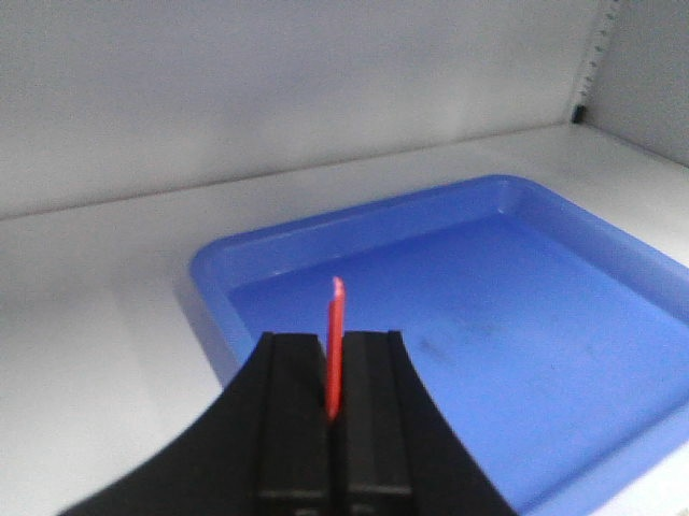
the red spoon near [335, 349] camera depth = 99mm.
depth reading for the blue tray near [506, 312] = 381mm.
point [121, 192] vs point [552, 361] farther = Point [121, 192].
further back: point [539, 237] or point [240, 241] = Point [539, 237].
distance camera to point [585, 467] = 280mm.
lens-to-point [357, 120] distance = 574mm.
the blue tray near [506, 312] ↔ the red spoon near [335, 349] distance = 311mm.
